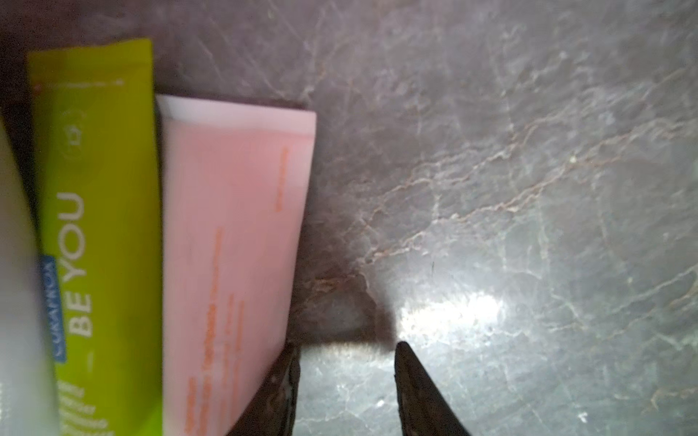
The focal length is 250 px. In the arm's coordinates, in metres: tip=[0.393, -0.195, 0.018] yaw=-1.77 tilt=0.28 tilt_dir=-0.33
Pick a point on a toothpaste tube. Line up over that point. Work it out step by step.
Toothpaste tube: at (98, 185)
Where the gripper would land: (346, 344)
Error right in the picture ≈ -0.073 m
Error up in the picture ≈ 0.063 m
Picture right, in the arm's axes = (cos(yaw), sin(yaw)) = (cos(-1.77), sin(-1.77)) = (-0.198, -0.980)
Picture up, in the arm's axes = (-sin(yaw), cos(yaw)) = (0.980, -0.198)
Move = error right × picture right + error up × picture up = -0.073 × (-0.198, -0.980) + 0.063 × (0.980, -0.198) = (0.076, 0.059) m
Goal = tip + move = (0.393, -0.195) + (0.076, 0.059) = (0.469, -0.136) m
Distance to move = √(0.076² + 0.059²) = 0.096 m
Lined up to begin with (within 0.02 m)? 0.096 ≥ 0.02, so no
